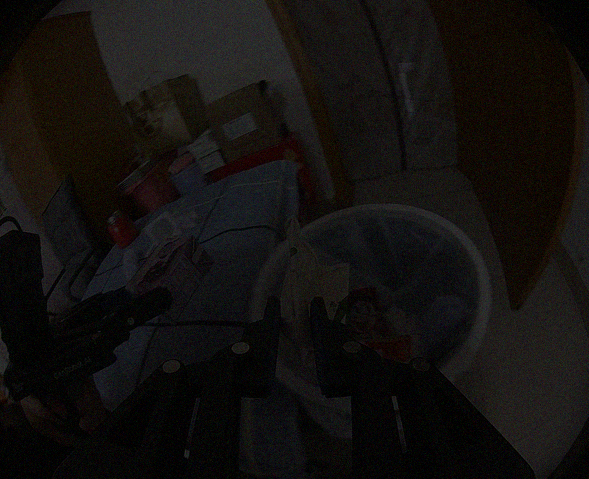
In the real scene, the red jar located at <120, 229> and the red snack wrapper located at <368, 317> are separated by 67.1 centimeters, point to point.
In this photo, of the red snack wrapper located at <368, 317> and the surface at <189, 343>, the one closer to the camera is the surface at <189, 343>.
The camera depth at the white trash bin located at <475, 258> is 16.8 centimeters.
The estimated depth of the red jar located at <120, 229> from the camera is 52.3 centimeters.
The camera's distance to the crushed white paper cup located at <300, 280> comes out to 13.5 centimeters.
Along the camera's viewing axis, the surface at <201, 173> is 92.4 centimeters out.
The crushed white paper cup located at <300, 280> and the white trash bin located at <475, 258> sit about 17.7 centimeters from each other.
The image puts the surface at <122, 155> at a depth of 87.0 centimeters.
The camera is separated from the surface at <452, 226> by 20.7 centimeters.
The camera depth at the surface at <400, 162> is 123.1 centimeters.
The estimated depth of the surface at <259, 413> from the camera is 15.9 centimeters.
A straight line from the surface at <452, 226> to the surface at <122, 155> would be 134.5 centimeters long.
